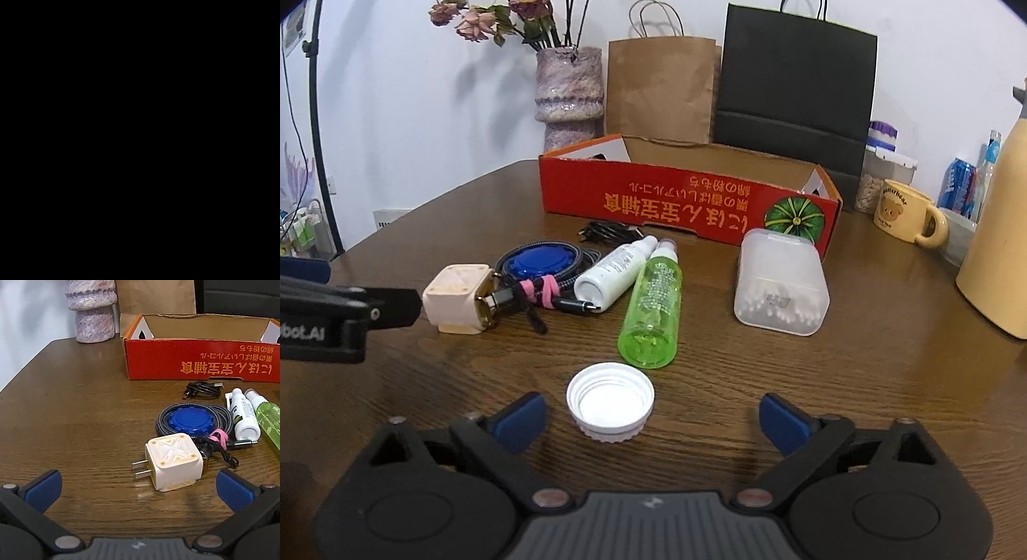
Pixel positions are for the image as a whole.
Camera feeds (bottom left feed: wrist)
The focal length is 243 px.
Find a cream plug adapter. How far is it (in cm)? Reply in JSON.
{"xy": [172, 461], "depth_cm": 19.7}
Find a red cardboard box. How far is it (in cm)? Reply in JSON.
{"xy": [219, 361], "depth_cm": 36.2}
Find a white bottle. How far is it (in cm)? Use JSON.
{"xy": [245, 414], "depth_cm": 25.3}
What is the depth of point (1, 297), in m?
0.633
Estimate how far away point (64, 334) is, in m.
0.709
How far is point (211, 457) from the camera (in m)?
0.240
